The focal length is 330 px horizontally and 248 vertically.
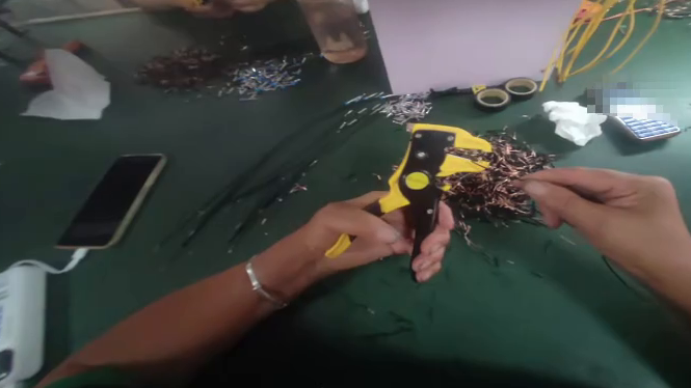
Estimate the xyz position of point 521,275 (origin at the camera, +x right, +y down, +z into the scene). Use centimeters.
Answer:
(17.6, 10.8, 32.1)

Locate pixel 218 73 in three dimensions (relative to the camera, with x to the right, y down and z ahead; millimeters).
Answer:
(-225, -292, 609)

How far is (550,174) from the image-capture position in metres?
0.212

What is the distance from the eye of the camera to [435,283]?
343 millimetres

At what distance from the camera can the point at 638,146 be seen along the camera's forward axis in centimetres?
33.5

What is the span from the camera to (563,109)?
0.362 metres

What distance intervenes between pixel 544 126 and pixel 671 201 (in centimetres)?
25.2

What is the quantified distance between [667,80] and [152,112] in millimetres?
803

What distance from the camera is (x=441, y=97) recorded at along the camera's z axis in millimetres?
442

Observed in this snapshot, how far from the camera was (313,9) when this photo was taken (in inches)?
17.55

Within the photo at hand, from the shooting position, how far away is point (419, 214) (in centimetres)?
26.8

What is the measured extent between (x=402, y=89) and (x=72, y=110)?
576 millimetres

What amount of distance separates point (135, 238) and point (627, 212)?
1.686 feet

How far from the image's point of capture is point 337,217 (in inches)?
10.58

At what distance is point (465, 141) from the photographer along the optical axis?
0.242m

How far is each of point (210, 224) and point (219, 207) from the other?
0.093 ft

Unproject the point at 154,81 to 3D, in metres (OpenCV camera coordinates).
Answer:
(-0.338, -0.273, 0.636)
